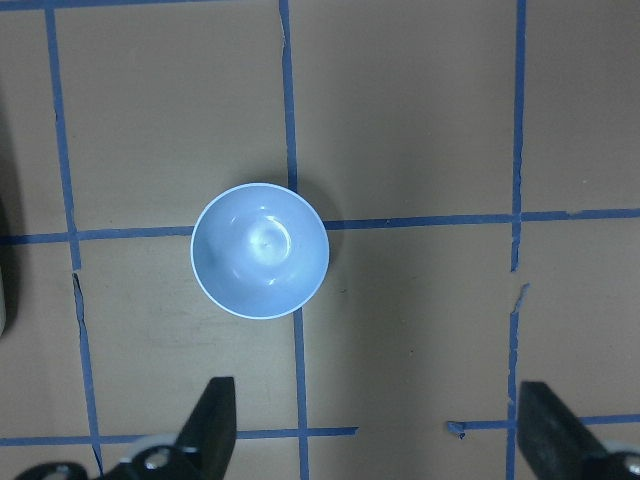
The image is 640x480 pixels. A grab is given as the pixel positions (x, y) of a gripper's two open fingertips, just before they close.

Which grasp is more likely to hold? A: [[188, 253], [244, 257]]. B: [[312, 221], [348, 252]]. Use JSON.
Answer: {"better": "A", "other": "finger_hits_object"}

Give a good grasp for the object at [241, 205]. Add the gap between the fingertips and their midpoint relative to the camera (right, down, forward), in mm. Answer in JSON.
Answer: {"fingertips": [[243, 327], [246, 244]], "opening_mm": 89, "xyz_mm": [-81, 47, 486]}

